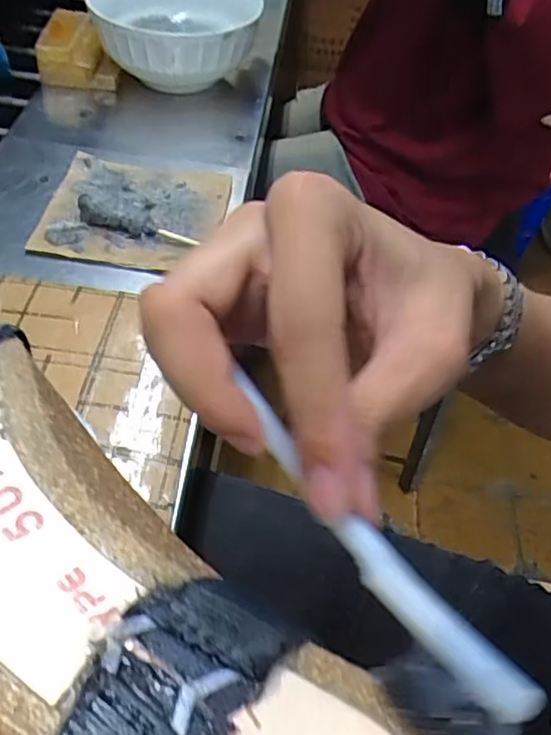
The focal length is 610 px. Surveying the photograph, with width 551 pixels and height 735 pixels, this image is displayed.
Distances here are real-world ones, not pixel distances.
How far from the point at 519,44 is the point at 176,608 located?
54.6 cm

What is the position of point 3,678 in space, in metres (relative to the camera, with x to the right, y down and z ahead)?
(-0.051, 0.058, 0.108)

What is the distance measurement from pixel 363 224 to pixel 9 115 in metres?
0.688

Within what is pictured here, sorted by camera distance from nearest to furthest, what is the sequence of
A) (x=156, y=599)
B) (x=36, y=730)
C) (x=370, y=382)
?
(x=36, y=730) → (x=156, y=599) → (x=370, y=382)

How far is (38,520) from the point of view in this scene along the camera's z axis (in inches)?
5.11

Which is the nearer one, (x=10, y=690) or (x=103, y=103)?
(x=10, y=690)

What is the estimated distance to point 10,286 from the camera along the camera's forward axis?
0.446 m

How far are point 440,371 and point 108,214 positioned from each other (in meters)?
0.393

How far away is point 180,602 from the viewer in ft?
0.414

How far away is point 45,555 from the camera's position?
12.5 centimetres

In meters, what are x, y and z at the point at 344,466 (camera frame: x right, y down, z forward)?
(0.016, 0.023, 0.143)

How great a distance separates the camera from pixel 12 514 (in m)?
0.129

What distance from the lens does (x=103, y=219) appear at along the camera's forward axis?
0.501 m

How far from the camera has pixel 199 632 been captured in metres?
0.122

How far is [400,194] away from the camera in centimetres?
79.7

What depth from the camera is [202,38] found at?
59.8cm

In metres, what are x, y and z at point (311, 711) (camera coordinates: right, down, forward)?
(0.007, 0.067, 0.115)

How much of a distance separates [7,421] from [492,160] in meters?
0.718

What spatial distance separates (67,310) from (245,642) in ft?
1.175

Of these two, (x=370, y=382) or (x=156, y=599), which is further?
(x=370, y=382)

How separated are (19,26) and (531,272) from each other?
146.4 centimetres

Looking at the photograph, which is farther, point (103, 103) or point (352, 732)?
point (103, 103)

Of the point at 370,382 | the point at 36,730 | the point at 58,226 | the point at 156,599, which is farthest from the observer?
the point at 58,226
